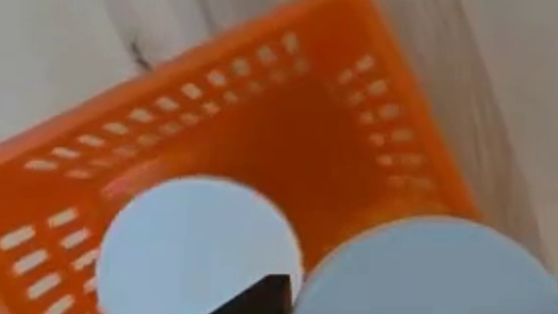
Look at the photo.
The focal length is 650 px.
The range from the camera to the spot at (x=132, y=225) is 166 millimetres.
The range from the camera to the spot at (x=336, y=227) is 210 millimetres.
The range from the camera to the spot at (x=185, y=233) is 164 millimetres.
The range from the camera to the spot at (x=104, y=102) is 155 millimetres.
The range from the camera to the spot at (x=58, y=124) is 158 millimetres.
